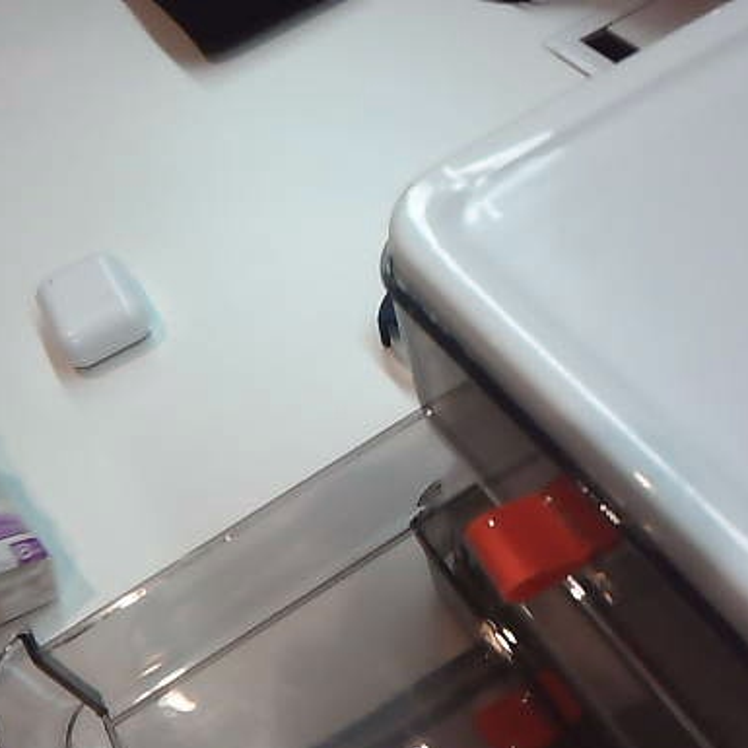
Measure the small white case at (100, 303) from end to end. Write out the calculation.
Physical size ≈ 4.2 cm
Opposite edges: (53, 328), (138, 285)
Size in pixels = √((138 - 53)² + (328 - 285)²) = 95 px
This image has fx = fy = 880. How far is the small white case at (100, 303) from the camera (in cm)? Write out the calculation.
Depth = focal length × physical size / size in pixels = 880 × 4.2 / 95 = 38.9 cm
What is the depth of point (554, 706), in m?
0.269
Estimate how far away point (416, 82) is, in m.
0.455
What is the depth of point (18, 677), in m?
0.320
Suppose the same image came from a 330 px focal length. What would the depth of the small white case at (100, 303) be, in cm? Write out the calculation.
Depth = focal length × physical size / size in pixels = 330 × 4.2 / 95 = 14.6 cm
